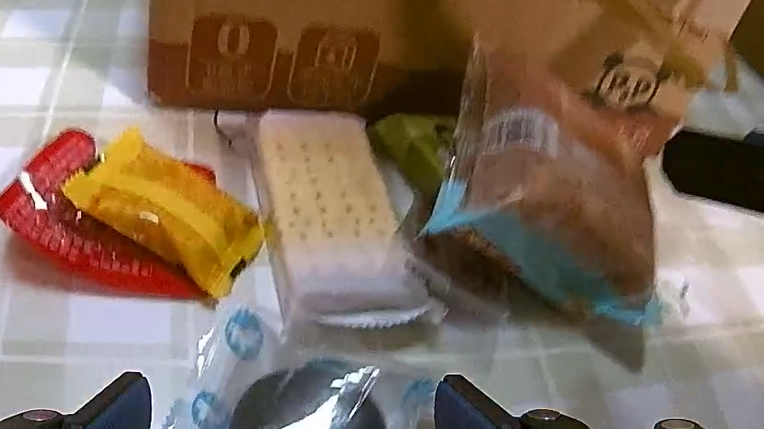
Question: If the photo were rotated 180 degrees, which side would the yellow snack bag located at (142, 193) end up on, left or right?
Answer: right

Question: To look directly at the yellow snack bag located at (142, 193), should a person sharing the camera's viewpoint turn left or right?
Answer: left

